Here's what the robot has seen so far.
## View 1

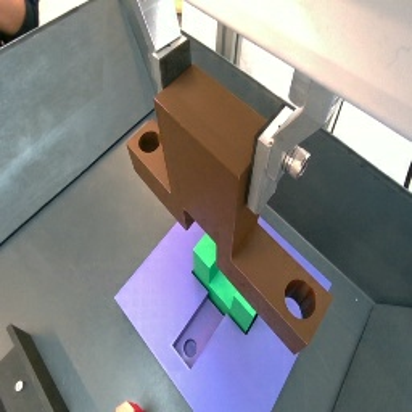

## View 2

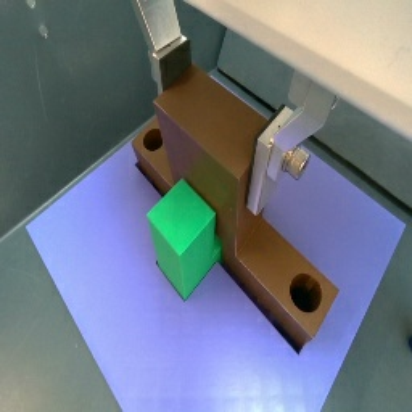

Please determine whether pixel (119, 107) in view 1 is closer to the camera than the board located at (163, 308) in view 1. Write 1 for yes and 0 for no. 0
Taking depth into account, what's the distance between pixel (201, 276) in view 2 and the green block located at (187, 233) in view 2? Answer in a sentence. The distance from pixel (201, 276) in view 2 to the green block located at (187, 233) in view 2 is 0.049 m.
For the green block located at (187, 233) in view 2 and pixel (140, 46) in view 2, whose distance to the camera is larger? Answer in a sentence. Between pixel (140, 46) in view 2 and the green block located at (187, 233) in view 2, the one that lies farther from the camera is pixel (140, 46) in view 2.
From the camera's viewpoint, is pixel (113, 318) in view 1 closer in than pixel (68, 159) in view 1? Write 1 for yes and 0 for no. 1
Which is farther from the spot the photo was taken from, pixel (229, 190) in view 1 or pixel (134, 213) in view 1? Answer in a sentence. Out of pixel (229, 190) in view 1 and pixel (134, 213) in view 1, the one further from the camera is pixel (134, 213) in view 1.
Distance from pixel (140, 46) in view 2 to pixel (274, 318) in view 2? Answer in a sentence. The direct distance between pixel (274, 318) in view 2 and pixel (140, 46) in view 2 works out to 0.275 m.
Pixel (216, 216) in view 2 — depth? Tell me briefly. The depth at pixel (216, 216) in view 2 is 0.158 m.
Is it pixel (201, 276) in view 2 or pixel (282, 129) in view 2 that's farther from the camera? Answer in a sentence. Ranking pixel (201, 276) in view 2 and pixel (282, 129) in view 2 by depth, the farther comes out as pixel (201, 276) in view 2.
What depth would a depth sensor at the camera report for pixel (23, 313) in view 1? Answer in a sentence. In camera coordinates, pixel (23, 313) in view 1 has a depth of 0.404 m.
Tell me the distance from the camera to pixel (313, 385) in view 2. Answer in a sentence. The z-distance from the camera to pixel (313, 385) in view 2 is 0.160 m.
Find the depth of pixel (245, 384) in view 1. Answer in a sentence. The image puts pixel (245, 384) in view 1 at a depth of 0.320 m.
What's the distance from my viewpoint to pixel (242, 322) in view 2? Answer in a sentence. Pixel (242, 322) in view 2 lies at roughly 0.178 m from the camera.
